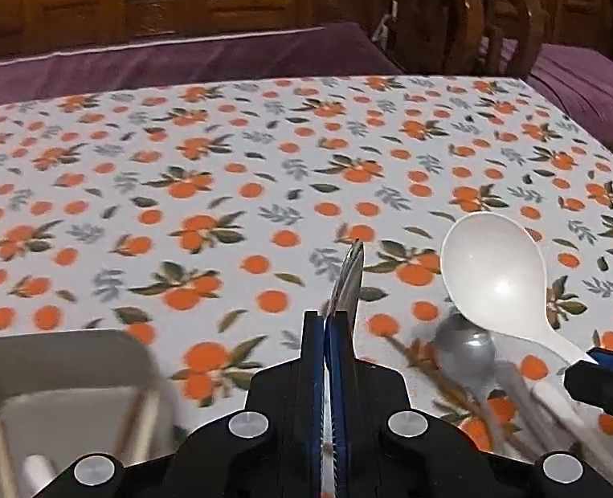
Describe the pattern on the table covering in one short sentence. It has orange fruits and green-grey leaves printed on a white background.
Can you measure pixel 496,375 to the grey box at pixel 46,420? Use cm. 28.3 centimetres
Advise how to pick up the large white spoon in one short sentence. Grip it by its handle rather than its rounded bowl.
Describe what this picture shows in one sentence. A black gripper holds a shiny metal utensil above a table with a fruit-print cover, with a grey container on the left and a white ladle-like spoon and other utensils on the right.
